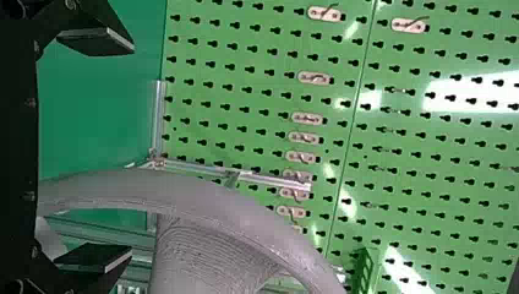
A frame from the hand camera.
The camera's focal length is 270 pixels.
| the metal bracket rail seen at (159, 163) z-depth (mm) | 675 |
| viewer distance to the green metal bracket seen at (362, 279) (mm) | 681 |
